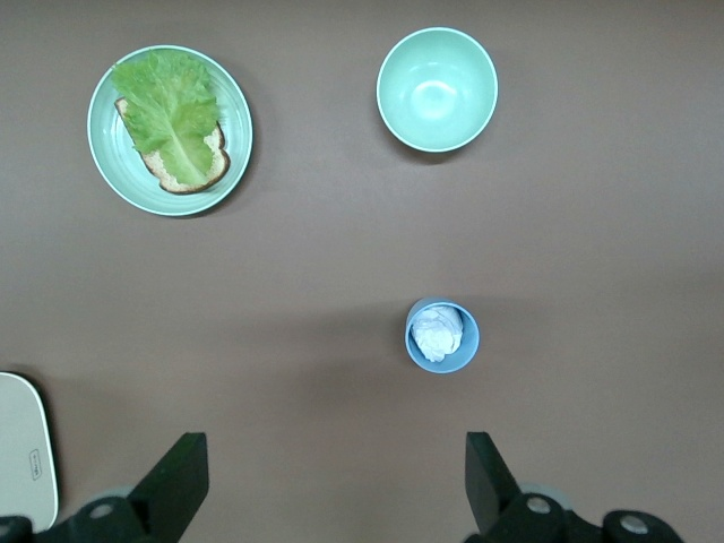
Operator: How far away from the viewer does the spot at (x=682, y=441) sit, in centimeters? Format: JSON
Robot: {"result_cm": 59.3}
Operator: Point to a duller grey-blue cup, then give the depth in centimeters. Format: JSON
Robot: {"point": [442, 336], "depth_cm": 51.1}
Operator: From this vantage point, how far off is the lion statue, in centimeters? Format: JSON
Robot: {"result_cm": null}
